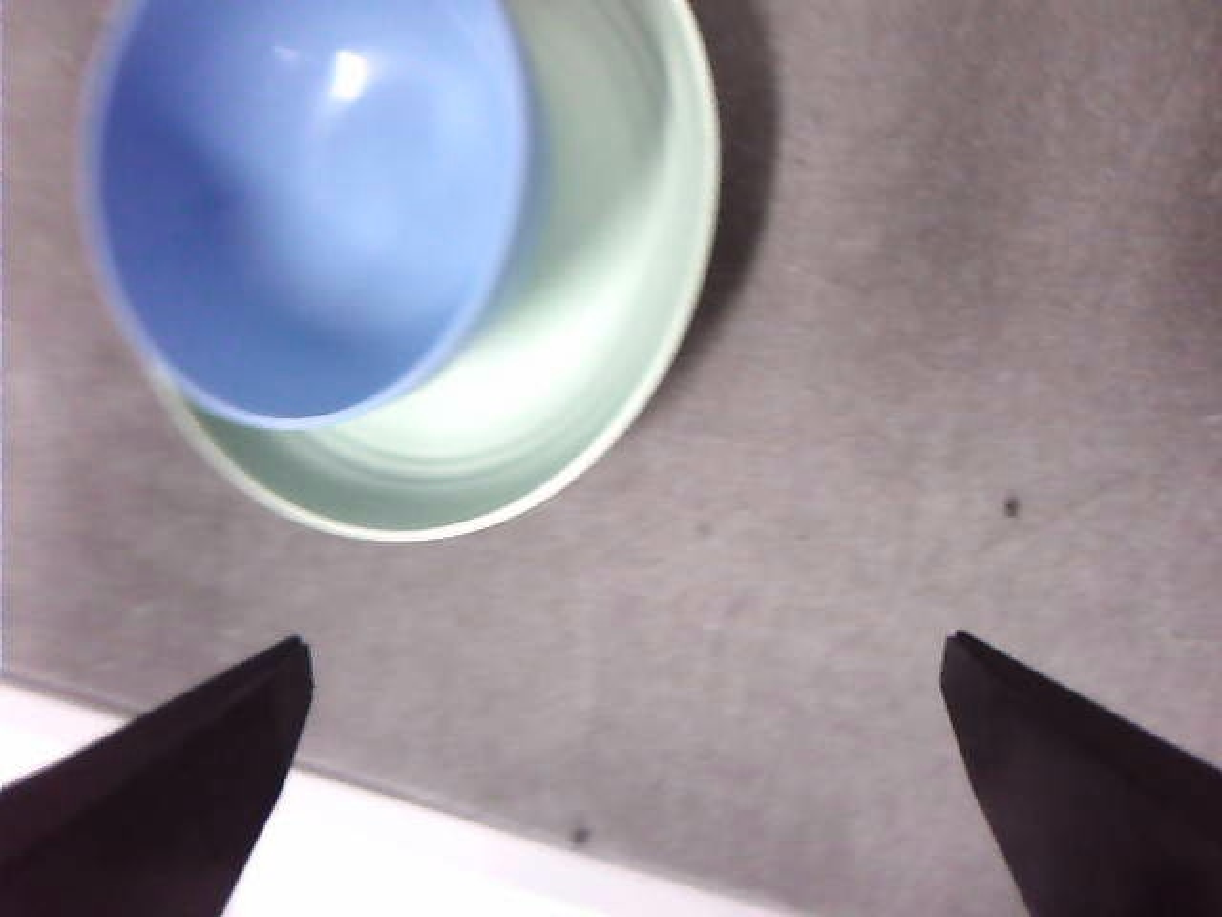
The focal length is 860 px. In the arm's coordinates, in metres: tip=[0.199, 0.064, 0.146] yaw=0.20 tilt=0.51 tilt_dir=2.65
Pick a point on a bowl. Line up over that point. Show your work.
Bowl: pixel (306, 201)
Going straight down, the gripper lands at: (806, 541)
Offset right in the picture ≈ -0.159 m
Offset up in the picture ≈ 0.102 m
Picture right, in the arm's axes = (cos(yaw), sin(yaw)) = (cos(0.20), sin(0.20)) = (0.980, 0.199)
Picture up, in the arm's axes = (-sin(yaw), cos(yaw)) = (-0.199, 0.980)
Move = offset right × picture right + offset up × picture up = -0.159 × (0.980, 0.199) + 0.102 × (-0.199, 0.980) = (-0.176, 0.068) m
Goal = tip + move = (0.199, 0.064) + (-0.176, 0.068) = (0.023, 0.132) m
Length of the move = √((-0.176)² + 0.068²) = 0.189 m
Lined up to begin with (within 0.02 m)? 0.189 ≥ 0.02, so no
